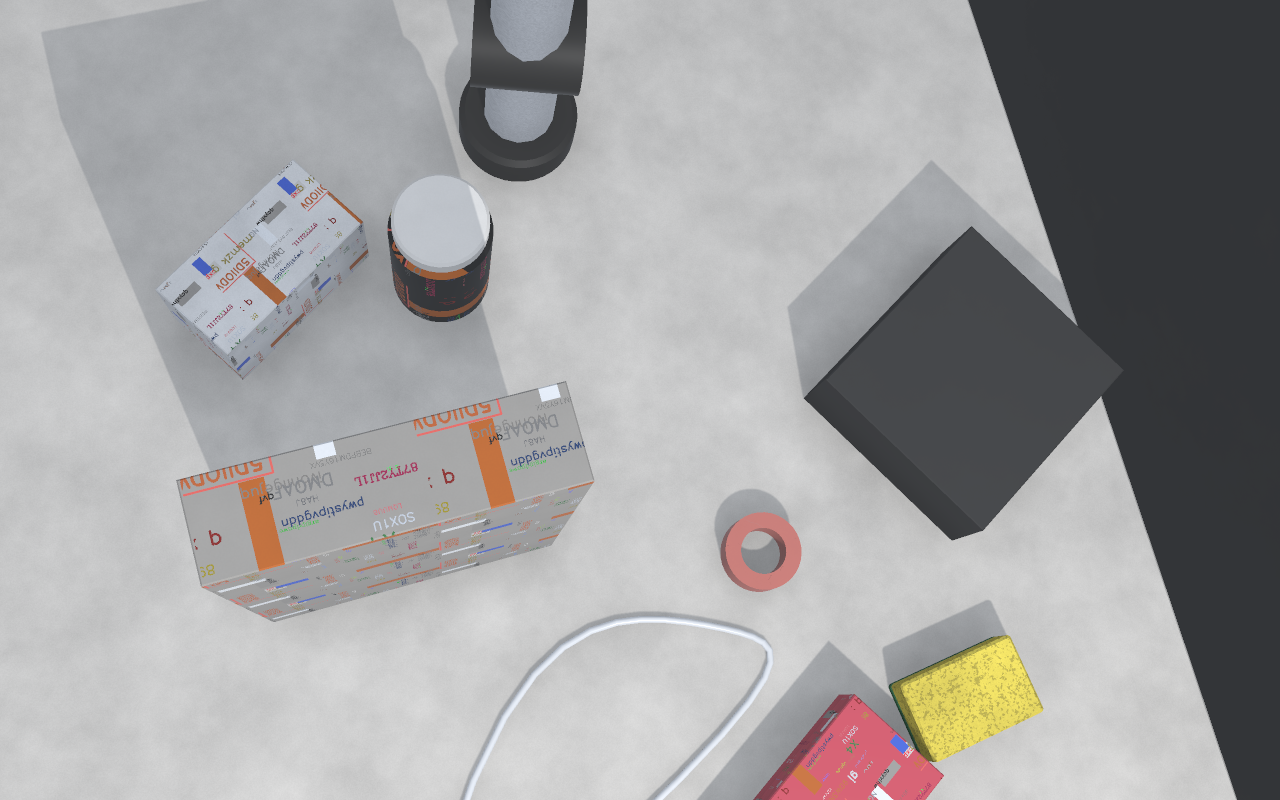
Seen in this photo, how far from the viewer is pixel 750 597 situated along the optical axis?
0.979 metres

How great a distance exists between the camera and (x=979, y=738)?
950mm

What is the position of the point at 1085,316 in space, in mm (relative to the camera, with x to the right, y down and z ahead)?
(413, -77, 1295)

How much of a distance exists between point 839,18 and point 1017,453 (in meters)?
0.370

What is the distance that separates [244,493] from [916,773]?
0.500 meters

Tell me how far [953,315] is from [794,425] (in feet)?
0.448

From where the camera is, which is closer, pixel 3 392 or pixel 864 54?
pixel 3 392

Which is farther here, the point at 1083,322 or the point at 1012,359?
the point at 1083,322

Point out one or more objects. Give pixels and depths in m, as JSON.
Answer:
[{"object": "box", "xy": [388, 504], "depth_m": 0.671}]

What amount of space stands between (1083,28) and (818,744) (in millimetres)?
657

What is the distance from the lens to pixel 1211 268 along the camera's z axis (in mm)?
1091

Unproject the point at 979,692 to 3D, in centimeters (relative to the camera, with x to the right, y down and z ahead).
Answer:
(23.3, 20.0, 95.6)

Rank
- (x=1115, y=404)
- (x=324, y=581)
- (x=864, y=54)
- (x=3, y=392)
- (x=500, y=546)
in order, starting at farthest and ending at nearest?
(x=1115, y=404) → (x=864, y=54) → (x=3, y=392) → (x=500, y=546) → (x=324, y=581)

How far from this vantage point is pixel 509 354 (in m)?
0.992

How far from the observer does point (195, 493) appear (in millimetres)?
660

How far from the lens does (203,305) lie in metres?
0.896

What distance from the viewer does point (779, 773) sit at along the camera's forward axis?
37.10 inches

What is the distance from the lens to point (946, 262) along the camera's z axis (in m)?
0.985
